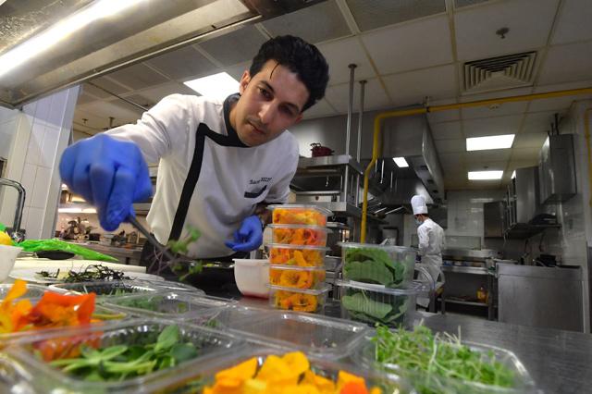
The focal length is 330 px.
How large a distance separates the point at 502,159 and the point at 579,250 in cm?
259

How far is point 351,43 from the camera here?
2910 mm

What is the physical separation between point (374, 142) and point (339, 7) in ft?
5.57

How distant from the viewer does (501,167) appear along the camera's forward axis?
6.24 meters

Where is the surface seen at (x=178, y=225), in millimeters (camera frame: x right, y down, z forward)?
(-540, 129, 1511)

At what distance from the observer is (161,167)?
161cm

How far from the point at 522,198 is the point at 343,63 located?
141 inches

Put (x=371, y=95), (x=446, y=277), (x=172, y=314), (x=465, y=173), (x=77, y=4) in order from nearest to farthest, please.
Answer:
(x=172, y=314), (x=77, y=4), (x=371, y=95), (x=446, y=277), (x=465, y=173)

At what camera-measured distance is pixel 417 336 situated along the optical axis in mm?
655

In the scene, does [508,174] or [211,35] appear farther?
[508,174]

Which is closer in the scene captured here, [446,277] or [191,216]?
[191,216]

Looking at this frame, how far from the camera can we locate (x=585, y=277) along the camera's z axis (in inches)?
136

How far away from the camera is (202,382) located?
46cm

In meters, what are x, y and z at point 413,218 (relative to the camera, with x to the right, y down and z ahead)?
(2.91, 0.54, 8.20)

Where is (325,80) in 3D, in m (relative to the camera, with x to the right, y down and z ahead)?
(0.12, -0.49, 1.38)

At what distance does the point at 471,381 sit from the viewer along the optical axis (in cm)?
49

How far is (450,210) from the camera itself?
8.27 metres

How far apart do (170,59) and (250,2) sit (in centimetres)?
272

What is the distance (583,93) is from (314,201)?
2904 millimetres

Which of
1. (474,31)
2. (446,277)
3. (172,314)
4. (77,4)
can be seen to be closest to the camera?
(172,314)

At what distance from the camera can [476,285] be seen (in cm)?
557

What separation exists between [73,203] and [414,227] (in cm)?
746

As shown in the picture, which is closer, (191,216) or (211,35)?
(211,35)
